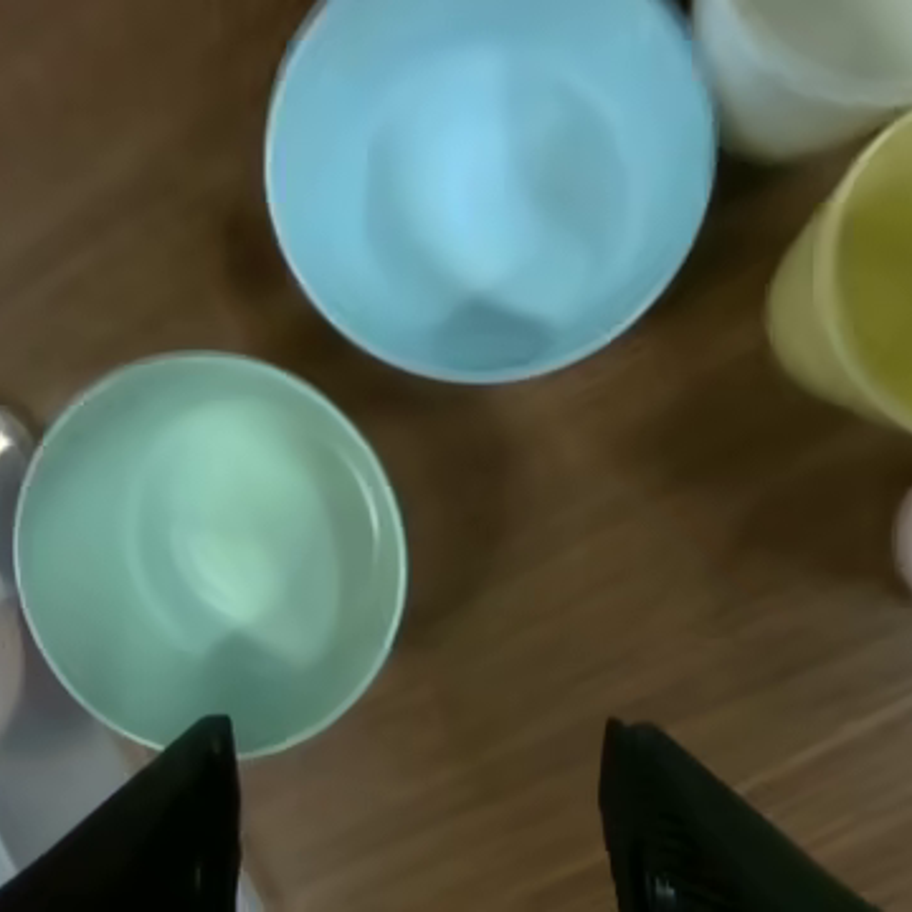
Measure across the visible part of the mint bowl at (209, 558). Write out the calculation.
True size ≈ 12.0 cm
Edges: (13, 531), (408, 575)
Size in pixels = sqrt((408 - 13)^2 + (575 - 531)^2) = 397 px
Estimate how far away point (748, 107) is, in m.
0.206
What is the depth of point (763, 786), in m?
0.268
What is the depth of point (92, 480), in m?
0.257
